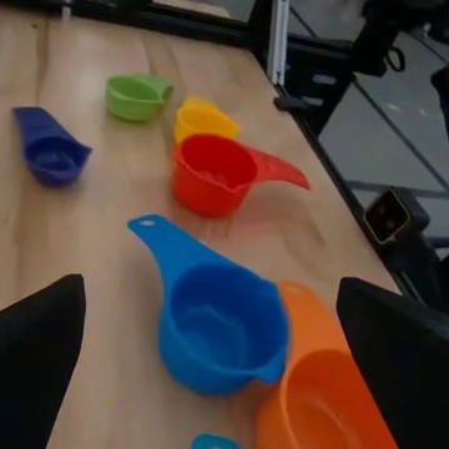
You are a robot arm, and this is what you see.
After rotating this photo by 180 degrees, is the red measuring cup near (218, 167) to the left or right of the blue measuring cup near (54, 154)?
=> Left.
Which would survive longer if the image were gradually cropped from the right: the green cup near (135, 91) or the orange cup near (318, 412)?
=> The green cup.
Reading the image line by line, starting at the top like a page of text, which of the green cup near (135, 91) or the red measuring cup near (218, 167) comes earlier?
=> The green cup.
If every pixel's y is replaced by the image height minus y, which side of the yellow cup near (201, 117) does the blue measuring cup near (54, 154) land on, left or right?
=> Left.
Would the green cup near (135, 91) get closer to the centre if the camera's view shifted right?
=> No.
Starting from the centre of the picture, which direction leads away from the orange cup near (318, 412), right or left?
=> Left.
